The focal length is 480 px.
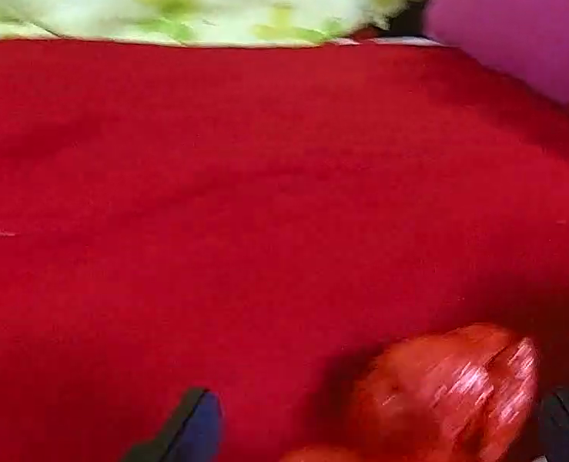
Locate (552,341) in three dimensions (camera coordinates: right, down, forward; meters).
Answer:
(0.134, 0.055, 0.206)

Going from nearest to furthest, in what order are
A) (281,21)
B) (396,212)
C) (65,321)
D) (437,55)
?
(65,321) < (396,212) < (437,55) < (281,21)

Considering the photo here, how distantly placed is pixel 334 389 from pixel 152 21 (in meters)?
0.497

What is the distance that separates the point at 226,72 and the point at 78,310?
11.00 inches

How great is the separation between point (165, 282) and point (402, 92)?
27.4cm

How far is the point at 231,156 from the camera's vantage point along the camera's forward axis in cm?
32.4

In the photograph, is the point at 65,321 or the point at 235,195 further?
the point at 235,195

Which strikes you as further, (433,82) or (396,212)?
(433,82)

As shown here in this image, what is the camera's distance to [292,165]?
0.314 metres

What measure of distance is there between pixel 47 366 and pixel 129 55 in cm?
32.1

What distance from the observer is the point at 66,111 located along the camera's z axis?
357 mm

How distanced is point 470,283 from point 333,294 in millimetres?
73

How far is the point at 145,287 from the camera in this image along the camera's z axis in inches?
9.66

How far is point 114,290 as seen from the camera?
0.245 metres

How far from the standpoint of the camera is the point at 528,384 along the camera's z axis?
6.01 inches

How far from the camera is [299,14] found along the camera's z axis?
581 millimetres

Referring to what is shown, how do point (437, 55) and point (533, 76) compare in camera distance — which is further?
point (437, 55)

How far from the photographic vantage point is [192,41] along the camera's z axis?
1.763ft

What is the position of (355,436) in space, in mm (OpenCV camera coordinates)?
(23, 73, 156)

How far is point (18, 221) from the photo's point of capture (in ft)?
0.937

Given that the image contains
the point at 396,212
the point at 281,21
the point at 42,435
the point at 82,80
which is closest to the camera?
the point at 42,435

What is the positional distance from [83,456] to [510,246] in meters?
0.252

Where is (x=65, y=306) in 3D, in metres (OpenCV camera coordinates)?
(-0.123, 0.038, 0.239)
